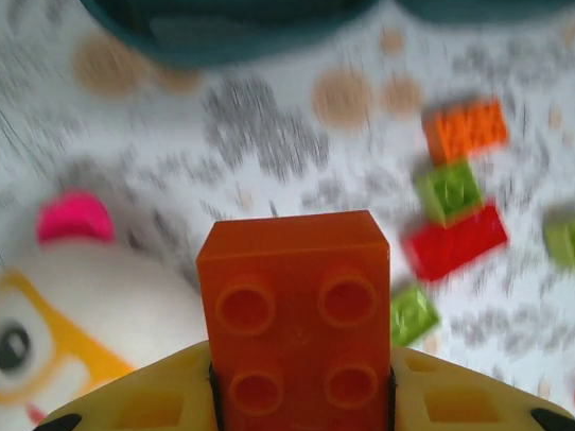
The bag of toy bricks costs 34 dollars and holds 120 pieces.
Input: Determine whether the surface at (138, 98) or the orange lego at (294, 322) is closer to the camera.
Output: orange lego at (294, 322)
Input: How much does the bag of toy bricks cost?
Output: The bag of toy bricks costs 34 dollars.
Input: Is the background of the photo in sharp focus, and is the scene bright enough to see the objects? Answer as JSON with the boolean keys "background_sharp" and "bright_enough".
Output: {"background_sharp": false, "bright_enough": true}
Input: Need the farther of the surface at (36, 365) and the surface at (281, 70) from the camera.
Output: surface at (281, 70)
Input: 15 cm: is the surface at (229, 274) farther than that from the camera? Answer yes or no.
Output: no
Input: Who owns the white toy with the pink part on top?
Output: The photo can't show who owns that toy.
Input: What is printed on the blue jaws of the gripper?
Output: The gripper's jaws are yellow and black, not blue, and no printing can be seen on them.
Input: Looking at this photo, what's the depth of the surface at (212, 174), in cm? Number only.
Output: 26.2
